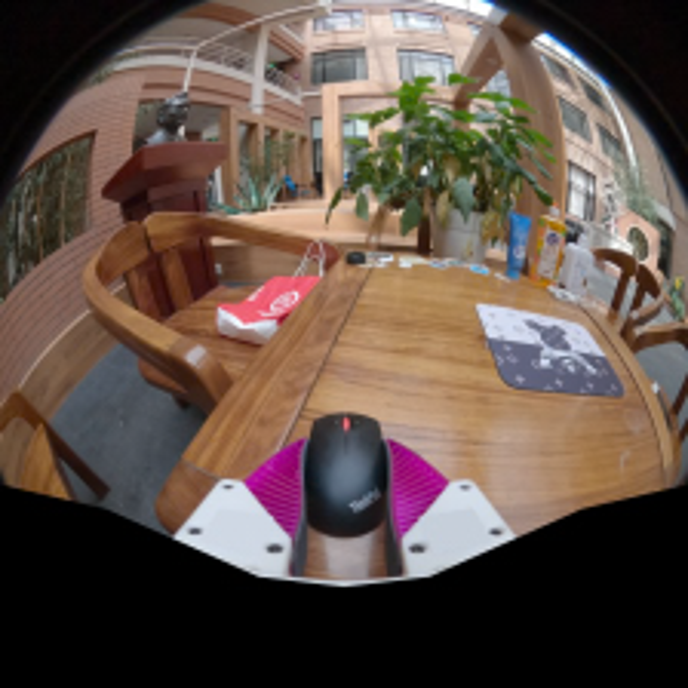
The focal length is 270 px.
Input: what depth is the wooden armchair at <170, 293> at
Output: ~30.9 in
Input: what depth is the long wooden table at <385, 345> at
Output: ~12.8 in
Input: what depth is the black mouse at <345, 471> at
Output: ~4.9 in
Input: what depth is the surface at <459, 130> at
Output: ~29.0 in
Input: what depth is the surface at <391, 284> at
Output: ~19.1 in
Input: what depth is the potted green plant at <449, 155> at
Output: ~30.3 in
